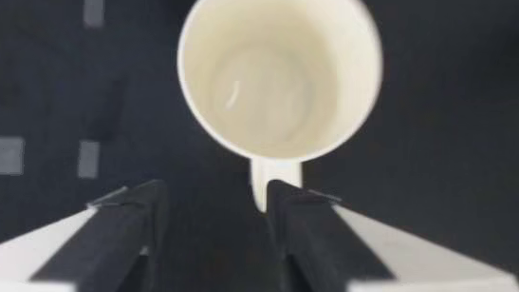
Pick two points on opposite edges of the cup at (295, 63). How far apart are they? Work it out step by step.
Physical size ≈ 8.3 cm
Endpoints: (177, 47), (381, 76)
Size in the image = sqrt((381 - 177)^2 + (76 - 47)^2) = 206 px
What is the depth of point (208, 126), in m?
0.240
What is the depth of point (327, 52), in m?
0.292
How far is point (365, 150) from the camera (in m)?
0.328
